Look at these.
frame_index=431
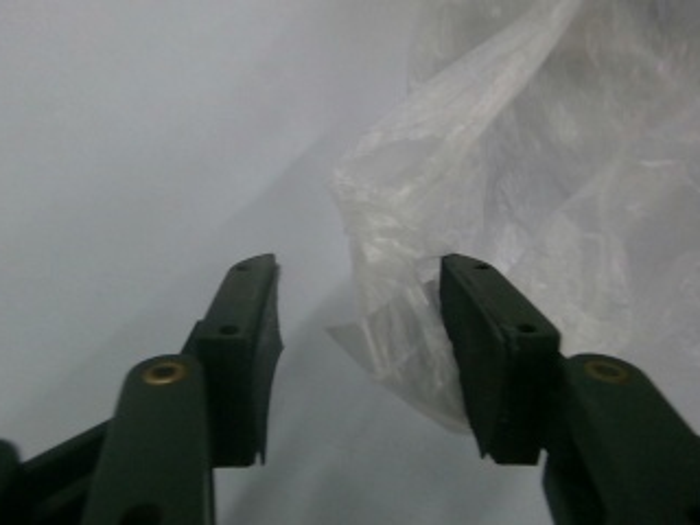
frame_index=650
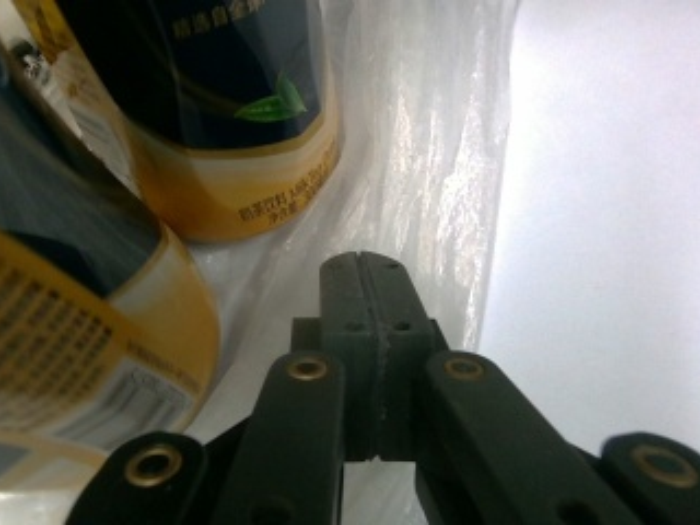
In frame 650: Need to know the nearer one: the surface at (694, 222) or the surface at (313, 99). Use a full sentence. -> The surface at (694, 222) and the surface at (313, 99) differ in depth, and the closer of them is the surface at (313, 99).
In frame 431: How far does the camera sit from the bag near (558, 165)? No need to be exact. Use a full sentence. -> The range from the camera to the bag near (558, 165) is 176 mm.
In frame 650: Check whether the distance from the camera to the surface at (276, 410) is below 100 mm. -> yes
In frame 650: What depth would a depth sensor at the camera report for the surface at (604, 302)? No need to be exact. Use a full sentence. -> Looking through the camera, the surface at (604, 302) is about 150 mm away.
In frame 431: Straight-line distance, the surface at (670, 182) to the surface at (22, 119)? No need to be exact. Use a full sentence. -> The surface at (670, 182) and the surface at (22, 119) are 235 mm apart.
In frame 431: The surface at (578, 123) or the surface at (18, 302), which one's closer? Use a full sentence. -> Depth-wise, of the surface at (18, 302) and the surface at (578, 123), the nearer is the surface at (18, 302).
